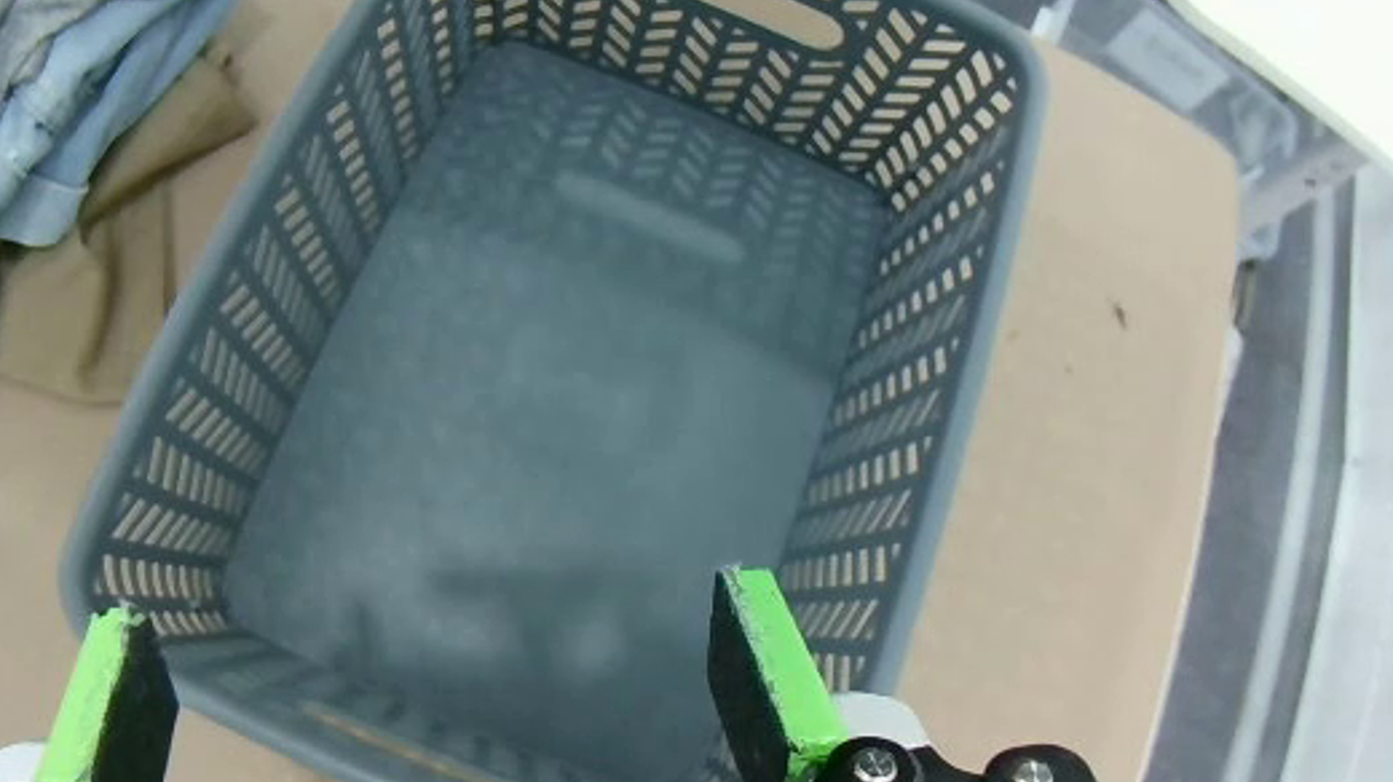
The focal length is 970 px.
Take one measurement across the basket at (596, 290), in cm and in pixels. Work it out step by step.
True size ≈ 23.1 cm
Edges: (240, 198), (940, 522)
Apparent size = sqrt((940 - 240)^2 + (522 - 198)^2) = 771 px
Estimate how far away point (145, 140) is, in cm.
36.7
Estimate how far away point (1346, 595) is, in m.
1.23
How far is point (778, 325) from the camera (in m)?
0.42
